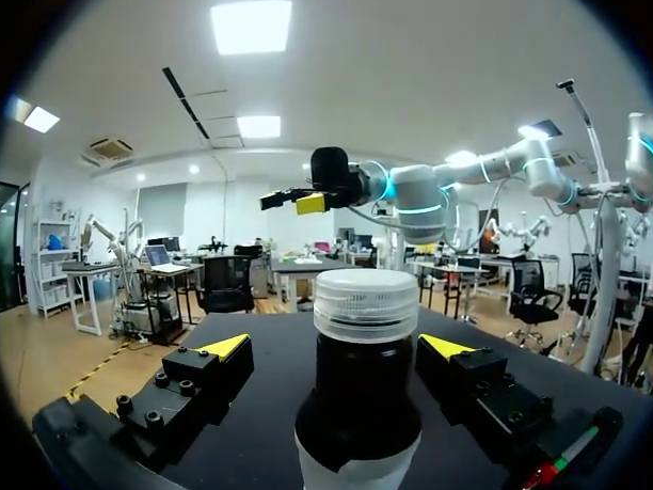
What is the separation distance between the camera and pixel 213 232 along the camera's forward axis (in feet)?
13.552

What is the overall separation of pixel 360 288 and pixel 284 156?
3644 millimetres

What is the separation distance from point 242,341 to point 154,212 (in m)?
5.299

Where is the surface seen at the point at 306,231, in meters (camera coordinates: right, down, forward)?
(-0.391, -0.275, 4.480)

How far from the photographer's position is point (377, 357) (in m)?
0.075

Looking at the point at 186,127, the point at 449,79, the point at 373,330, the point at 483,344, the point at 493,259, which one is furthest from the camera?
the point at 493,259

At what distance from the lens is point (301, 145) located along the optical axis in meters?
3.186

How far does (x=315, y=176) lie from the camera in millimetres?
390

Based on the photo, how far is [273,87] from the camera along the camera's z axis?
5.736 feet

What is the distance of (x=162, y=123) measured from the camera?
192.6cm

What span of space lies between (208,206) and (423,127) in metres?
4.064

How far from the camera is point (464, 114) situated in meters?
1.970

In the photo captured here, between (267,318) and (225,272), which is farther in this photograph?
(225,272)

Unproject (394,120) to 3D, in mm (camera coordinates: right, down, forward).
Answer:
(822, -1542, 2390)

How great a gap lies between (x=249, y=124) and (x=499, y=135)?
10.954 feet

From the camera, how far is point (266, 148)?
10.279 ft

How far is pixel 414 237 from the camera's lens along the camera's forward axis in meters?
0.463

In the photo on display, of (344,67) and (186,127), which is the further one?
(186,127)

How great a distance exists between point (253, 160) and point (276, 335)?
3.517 meters

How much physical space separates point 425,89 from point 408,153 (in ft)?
5.630

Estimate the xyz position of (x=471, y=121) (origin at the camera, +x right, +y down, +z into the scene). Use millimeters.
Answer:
(1772, -1553, 2066)

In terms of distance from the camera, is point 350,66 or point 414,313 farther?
point 350,66

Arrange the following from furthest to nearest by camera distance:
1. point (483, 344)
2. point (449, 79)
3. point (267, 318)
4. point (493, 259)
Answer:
point (493, 259) > point (449, 79) > point (267, 318) > point (483, 344)
